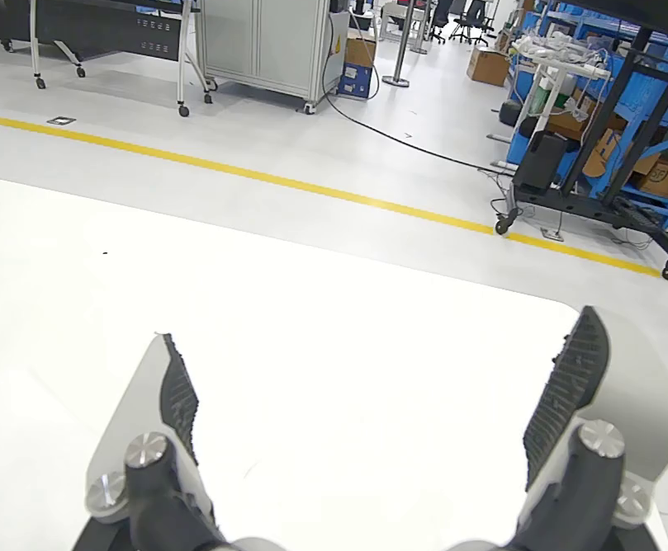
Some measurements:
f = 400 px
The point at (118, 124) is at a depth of eight feet.
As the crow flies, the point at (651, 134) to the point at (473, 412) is seven feet.
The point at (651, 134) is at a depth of six feet.
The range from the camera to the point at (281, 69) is ten feet.
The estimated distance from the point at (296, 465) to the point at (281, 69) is ten feet.
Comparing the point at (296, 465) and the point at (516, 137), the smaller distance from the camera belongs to the point at (296, 465).
